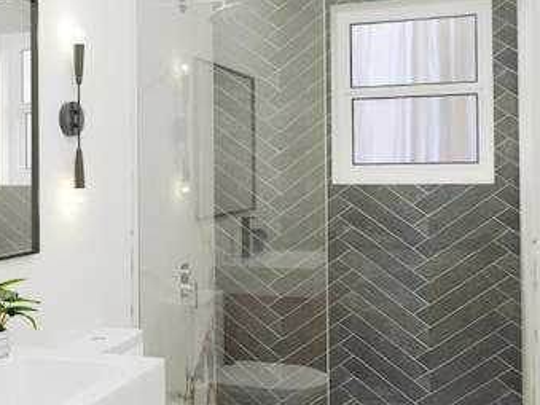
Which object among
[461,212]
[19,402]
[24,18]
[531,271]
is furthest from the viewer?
[461,212]

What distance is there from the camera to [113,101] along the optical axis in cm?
290

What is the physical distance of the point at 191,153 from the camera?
3.06 m

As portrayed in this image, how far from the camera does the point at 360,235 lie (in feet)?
12.4

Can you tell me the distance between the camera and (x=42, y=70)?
2.41 metres

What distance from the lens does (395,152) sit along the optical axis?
383 centimetres

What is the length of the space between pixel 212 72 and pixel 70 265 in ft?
3.33

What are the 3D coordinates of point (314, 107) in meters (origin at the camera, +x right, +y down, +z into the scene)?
(0.19, -0.40, 2.98)

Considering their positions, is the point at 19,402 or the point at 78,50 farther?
the point at 78,50

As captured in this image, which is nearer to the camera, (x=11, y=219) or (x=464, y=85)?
(x=11, y=219)

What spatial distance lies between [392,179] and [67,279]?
1907mm

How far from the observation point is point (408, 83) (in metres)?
3.80

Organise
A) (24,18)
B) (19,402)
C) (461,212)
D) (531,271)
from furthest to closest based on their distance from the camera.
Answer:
(461,212), (531,271), (24,18), (19,402)

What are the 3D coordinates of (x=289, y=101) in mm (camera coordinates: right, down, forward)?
(79, -428, 2960)

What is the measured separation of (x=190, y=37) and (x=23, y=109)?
98 centimetres

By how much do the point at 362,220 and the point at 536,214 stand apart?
4.68ft

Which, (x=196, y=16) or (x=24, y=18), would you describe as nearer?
(x=24, y=18)

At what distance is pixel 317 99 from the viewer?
2.97m

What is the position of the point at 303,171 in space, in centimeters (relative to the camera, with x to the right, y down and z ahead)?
(14, -13, 299)

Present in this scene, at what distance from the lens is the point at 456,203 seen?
3.64 m

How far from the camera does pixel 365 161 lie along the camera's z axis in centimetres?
388

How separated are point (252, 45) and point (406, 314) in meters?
1.66

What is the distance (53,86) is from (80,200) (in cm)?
45
